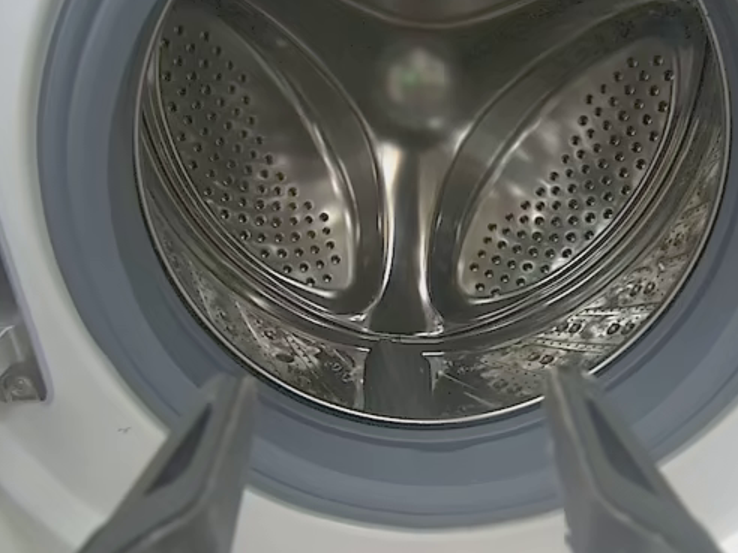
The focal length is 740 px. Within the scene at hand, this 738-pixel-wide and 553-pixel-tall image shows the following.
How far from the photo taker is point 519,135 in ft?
2.290

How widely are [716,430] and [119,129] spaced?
314mm

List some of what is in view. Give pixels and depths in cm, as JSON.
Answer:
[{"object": "drum", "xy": [420, 128], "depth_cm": 69.5}]

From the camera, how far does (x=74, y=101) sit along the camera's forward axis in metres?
0.309

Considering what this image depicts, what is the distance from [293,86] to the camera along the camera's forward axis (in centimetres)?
68.0

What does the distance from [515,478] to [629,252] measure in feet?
1.307

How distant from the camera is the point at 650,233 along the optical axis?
0.697 meters

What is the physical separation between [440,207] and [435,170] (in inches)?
1.49

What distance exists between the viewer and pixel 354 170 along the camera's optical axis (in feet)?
2.337

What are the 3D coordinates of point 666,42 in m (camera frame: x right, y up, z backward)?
(0.265, 0.208, -0.663)

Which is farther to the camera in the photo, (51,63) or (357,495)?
(357,495)

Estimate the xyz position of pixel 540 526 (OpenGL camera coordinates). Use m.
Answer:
(0.093, -0.137, -0.387)

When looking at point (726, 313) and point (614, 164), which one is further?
point (614, 164)

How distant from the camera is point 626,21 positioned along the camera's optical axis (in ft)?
2.158

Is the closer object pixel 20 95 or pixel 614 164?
pixel 20 95

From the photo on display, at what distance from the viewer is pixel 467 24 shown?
65.8 centimetres

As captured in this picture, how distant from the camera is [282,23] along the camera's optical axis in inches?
25.89

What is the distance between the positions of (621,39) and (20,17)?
1.712 feet
